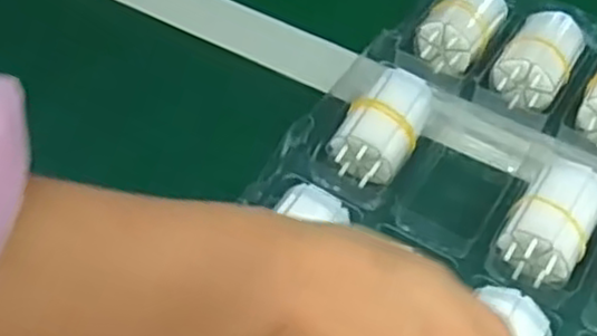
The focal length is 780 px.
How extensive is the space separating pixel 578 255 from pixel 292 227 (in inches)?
7.14

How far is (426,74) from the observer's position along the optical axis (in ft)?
1.490

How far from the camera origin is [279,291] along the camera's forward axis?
0.242m

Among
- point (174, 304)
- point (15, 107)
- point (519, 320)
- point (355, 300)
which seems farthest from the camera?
point (519, 320)

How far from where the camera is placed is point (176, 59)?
1.600 ft

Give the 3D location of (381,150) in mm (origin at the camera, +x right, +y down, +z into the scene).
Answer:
(42, -9, 393)

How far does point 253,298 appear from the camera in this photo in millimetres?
239

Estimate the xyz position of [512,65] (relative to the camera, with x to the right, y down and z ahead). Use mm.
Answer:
(122, -58, 438)

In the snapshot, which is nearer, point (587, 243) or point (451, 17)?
point (587, 243)

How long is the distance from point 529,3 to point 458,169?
131 millimetres

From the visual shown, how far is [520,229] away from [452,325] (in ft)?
0.400

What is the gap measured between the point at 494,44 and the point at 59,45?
0.262 metres

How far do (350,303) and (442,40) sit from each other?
0.240 metres

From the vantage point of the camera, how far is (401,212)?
0.405 m

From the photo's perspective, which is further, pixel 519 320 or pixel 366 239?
pixel 519 320

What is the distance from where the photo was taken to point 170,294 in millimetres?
224

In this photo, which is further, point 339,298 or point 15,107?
point 339,298

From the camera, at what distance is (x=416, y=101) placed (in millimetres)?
410

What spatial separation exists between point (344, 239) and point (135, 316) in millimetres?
73

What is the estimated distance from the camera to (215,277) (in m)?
0.231

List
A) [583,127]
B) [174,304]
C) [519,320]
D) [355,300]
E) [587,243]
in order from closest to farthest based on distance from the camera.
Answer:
1. [174,304]
2. [355,300]
3. [519,320]
4. [587,243]
5. [583,127]

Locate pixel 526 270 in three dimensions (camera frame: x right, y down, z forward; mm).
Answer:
(110, 50, 371)

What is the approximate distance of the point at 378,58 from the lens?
44.4cm
